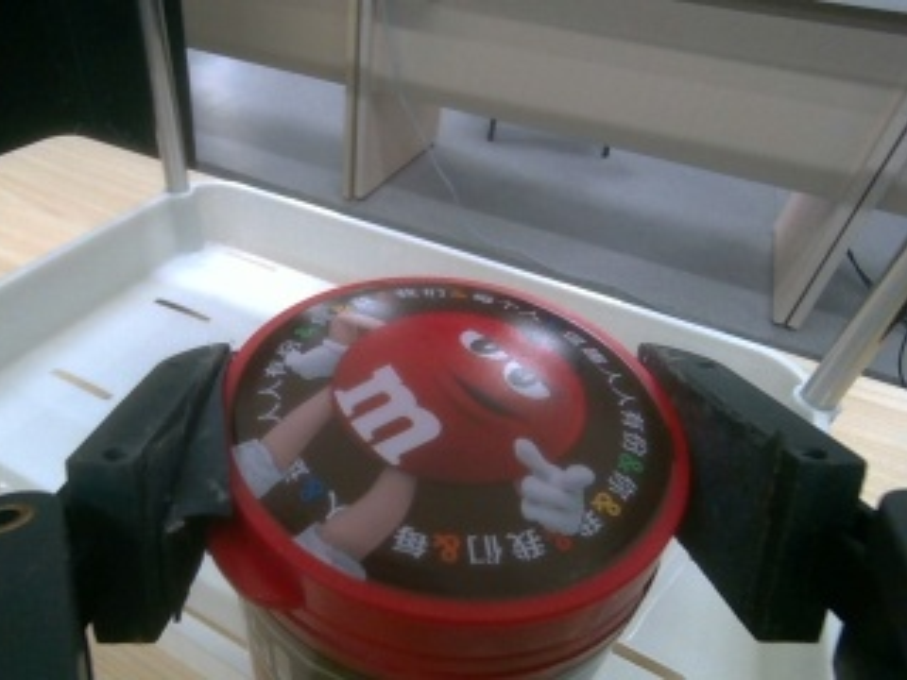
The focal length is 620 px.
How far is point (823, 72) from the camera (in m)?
1.30
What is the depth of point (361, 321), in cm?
9.6
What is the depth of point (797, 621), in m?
0.07
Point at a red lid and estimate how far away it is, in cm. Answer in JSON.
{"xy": [457, 474], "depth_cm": 7.4}
